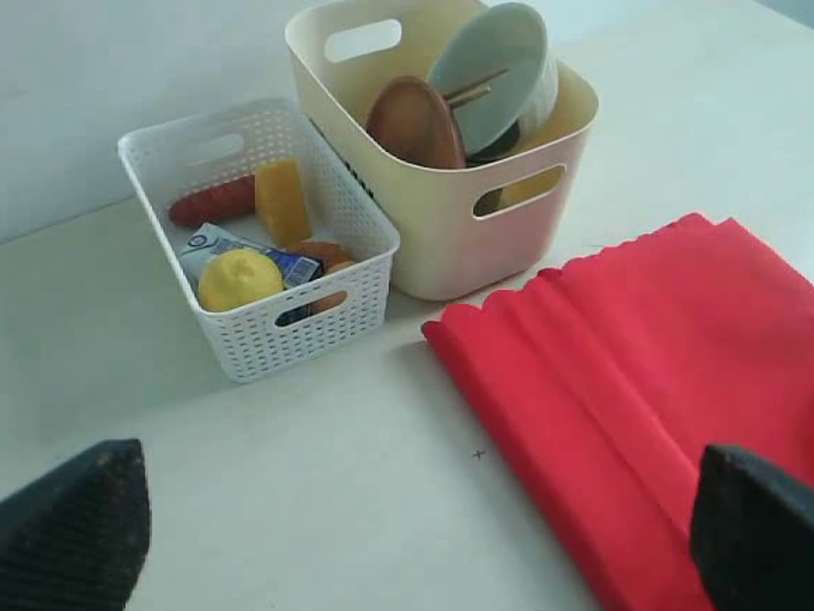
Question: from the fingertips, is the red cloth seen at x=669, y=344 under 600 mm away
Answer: Yes.

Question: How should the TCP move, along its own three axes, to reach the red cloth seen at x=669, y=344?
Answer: Right by 184 mm, then down by 137 mm, then forward by 377 mm.

